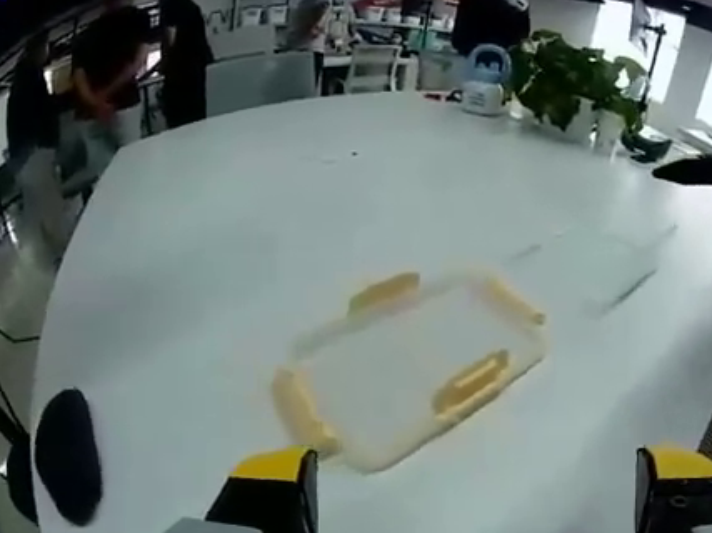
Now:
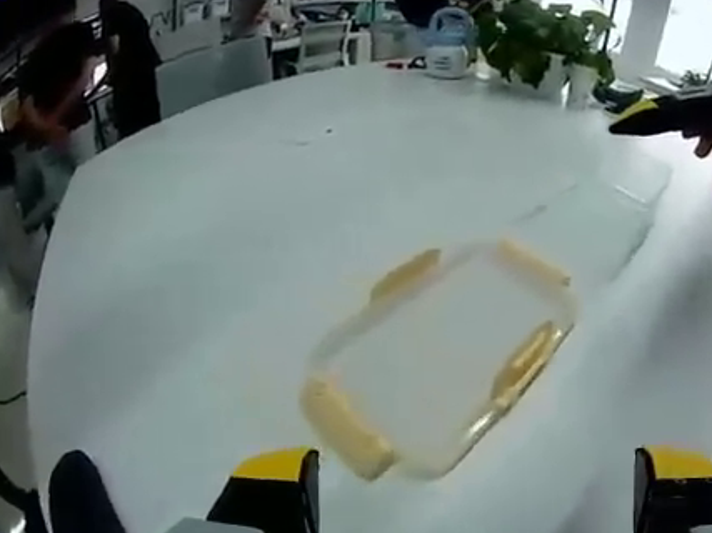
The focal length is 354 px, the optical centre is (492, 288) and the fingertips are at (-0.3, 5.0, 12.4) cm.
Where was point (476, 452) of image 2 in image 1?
[416, 456]
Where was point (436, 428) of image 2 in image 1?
[384, 429]
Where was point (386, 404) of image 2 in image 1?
[343, 401]
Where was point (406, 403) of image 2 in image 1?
[361, 404]
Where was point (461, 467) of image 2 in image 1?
[400, 466]
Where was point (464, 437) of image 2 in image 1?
[407, 442]
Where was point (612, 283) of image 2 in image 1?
[588, 327]
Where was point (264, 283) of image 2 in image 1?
[264, 282]
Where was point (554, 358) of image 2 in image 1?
[512, 386]
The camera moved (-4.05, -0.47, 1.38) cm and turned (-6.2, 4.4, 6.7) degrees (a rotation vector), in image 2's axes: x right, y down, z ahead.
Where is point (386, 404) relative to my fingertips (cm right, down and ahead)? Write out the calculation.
Match in image 1: (343, 401)
Lens distortion: too large to triangulate
Depth: about 18.5 cm
Right of the camera: about -6.0 cm
Down from the camera: about 6.6 cm
Offset = (right, down, depth) - fingertips = (-6.0, 6.6, 18.5) - (-0.3, 5.0, 12.4) = (-5.7, 1.6, 6.1) cm
Would closing now pinch that exact spot? no
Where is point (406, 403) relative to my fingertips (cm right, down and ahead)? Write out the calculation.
Match in image 1: (361, 404)
Lens distortion: too large to triangulate
Depth: about 18.8 cm
Right of the camera: about -4.9 cm
Down from the camera: about 6.5 cm
Offset = (right, down, depth) - fingertips = (-4.9, 6.5, 18.8) - (-0.3, 5.0, 12.4) = (-4.6, 1.5, 6.4) cm
Would closing now pinch that exact spot? no
